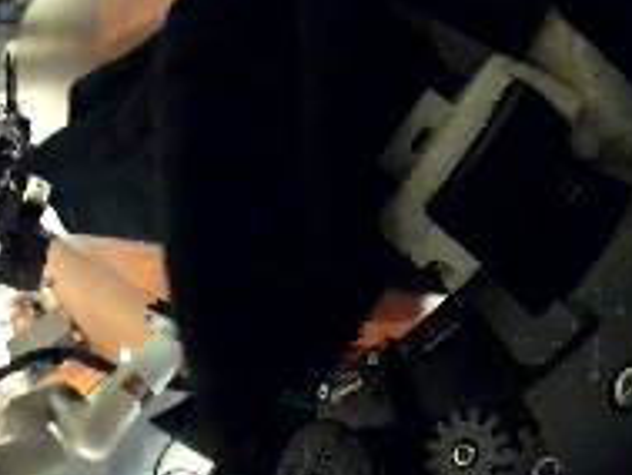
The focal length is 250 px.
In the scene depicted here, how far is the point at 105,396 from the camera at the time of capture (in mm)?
331

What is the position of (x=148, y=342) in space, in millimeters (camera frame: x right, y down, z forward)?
(-350, 238, 458)

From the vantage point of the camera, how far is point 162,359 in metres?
0.44

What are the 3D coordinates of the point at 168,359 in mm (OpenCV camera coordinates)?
(-298, 265, 454)

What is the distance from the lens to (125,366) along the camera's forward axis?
1.292ft

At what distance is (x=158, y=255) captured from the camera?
0.31m

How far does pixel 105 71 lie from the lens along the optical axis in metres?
0.17

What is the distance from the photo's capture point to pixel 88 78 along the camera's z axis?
18.1cm

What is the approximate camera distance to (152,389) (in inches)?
15.77

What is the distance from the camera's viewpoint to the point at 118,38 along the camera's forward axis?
0.596ft

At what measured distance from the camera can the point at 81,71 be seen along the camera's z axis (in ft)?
0.72
